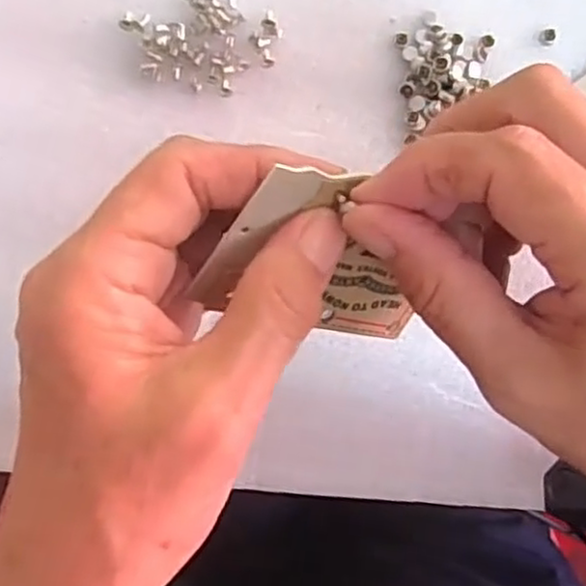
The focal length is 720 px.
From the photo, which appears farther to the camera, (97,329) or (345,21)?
(345,21)

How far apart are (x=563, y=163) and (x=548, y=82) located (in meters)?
0.02

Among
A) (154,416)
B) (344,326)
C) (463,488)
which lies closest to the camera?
(154,416)

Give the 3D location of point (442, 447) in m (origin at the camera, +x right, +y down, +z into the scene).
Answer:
(0.058, 0.060, 0.277)

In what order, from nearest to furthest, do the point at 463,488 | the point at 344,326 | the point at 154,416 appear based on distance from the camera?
the point at 154,416 < the point at 344,326 < the point at 463,488

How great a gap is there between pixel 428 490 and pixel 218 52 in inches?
7.56

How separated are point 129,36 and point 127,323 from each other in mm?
157

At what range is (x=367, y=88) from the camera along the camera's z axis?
0.29 m

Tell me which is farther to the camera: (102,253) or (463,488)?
(463,488)

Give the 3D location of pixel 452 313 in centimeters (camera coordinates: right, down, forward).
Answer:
(4.1, 0.5, 18.3)

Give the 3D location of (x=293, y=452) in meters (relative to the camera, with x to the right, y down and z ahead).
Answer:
(0.000, 0.062, 0.282)

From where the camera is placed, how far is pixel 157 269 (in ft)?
0.61

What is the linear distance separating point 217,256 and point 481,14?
0.17 metres

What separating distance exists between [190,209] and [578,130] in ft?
0.33

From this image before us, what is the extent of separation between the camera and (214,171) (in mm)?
187

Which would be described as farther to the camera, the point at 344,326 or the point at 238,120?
the point at 238,120

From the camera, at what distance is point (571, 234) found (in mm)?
158

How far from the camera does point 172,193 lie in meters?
0.18

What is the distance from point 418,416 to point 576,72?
16.0 cm

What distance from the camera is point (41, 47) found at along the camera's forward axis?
0.29m

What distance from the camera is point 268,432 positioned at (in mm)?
282

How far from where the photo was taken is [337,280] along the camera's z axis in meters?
0.22

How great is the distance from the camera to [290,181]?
0.621ft
